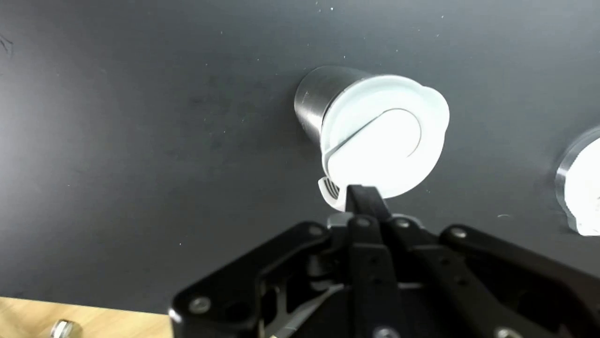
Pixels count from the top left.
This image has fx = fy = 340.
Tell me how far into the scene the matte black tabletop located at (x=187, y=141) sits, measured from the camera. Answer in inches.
18.2 in

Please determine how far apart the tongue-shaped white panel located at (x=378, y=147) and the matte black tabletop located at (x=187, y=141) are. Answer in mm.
309 mm

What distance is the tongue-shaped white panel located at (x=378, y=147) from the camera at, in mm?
232 mm

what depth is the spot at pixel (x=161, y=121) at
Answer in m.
0.451 m

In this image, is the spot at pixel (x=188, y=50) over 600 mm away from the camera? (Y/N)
N

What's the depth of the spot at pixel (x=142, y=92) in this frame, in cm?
43.7 cm

